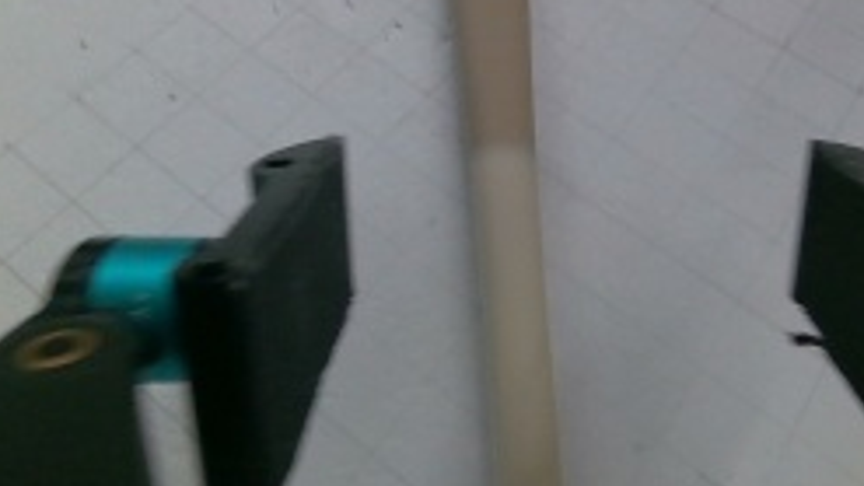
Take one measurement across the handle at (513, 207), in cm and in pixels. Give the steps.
Real size ~ 1.6 cm
Edge pixels: (473, 211), (539, 206)
Size in the image = sqrt((539 - 473)**2 + (211 - 206)**2) = 66 px
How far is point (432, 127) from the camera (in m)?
0.20
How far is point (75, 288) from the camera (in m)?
0.07
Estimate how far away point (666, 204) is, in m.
0.20
